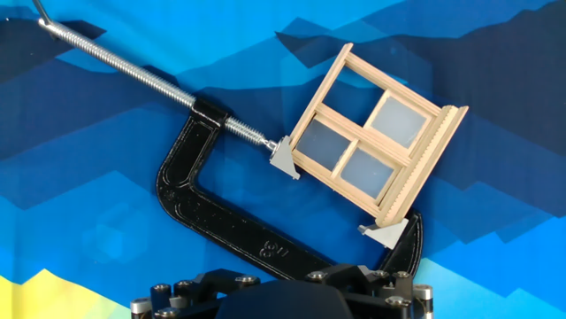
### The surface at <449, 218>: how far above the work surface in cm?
0.0 cm

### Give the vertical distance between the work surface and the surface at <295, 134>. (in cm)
1.7 cm

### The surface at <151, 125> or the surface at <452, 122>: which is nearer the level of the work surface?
the surface at <151, 125>

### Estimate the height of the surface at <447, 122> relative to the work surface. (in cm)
2.1 cm

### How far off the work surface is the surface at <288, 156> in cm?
2.6 cm

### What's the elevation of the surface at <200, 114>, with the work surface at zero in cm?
2.1 cm

